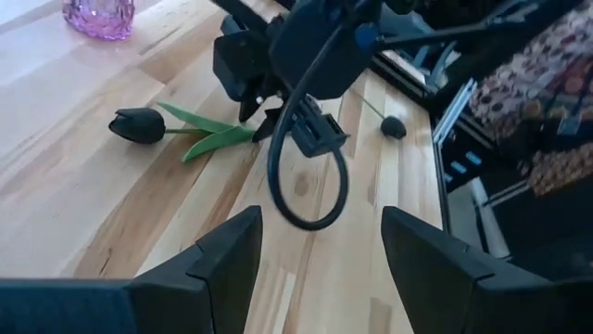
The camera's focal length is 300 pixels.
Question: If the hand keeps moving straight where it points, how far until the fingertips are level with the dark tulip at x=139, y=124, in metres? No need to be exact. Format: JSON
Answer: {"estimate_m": 0.17}

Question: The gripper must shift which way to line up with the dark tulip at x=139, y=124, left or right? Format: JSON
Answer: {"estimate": "left"}

